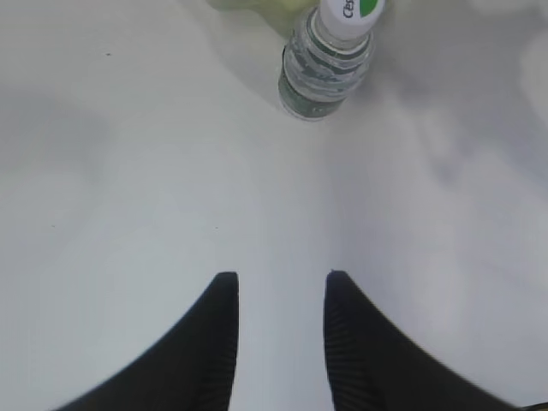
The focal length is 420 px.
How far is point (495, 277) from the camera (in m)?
0.396
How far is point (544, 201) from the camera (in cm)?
40.0
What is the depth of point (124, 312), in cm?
38.1
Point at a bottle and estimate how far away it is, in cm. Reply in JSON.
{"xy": [328, 51], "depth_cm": 25.4}
